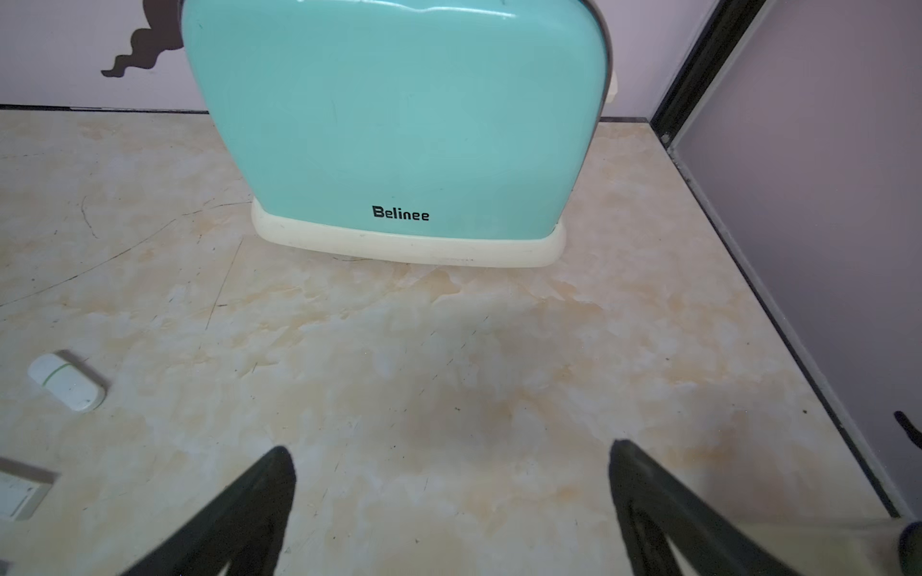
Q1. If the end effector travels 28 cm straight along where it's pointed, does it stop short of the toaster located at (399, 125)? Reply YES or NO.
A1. NO.

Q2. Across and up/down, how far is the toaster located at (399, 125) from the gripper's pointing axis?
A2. The gripper should go 33 mm left and 77 mm up.

